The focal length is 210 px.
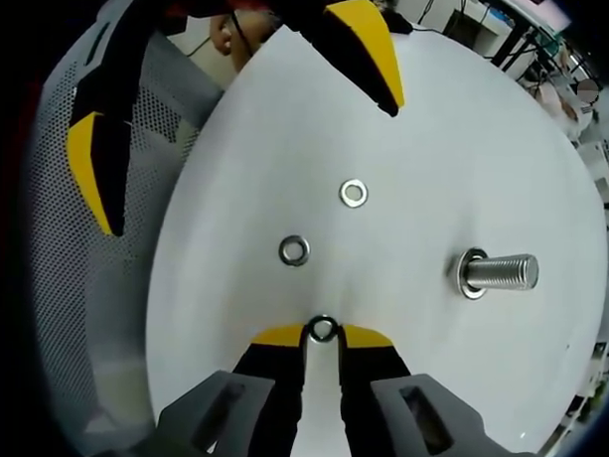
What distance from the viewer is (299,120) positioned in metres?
0.150

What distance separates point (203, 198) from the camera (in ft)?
0.469

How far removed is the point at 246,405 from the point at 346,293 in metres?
0.094

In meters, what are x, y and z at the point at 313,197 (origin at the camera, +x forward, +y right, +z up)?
(0.138, 0.006, 0.021)

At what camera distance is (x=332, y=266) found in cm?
12.9

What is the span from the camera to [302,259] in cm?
13.1

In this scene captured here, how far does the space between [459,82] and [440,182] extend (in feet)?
0.559

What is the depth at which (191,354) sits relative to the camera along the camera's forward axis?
4.80 inches

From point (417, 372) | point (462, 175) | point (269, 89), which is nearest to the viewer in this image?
point (417, 372)

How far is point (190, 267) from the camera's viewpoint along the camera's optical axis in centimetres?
13.4

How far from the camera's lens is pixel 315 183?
0.140m

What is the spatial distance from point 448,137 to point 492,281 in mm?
130

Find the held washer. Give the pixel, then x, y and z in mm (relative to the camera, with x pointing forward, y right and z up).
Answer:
(324,330), at (122, 12, -64)

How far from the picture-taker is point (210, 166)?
147 mm

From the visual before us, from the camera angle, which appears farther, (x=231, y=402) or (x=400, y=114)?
(x=400, y=114)

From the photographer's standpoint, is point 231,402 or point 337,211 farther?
point 337,211

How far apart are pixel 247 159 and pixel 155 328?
0.511 ft

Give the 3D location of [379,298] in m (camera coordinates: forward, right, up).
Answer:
(0.124, 0.047, -0.045)
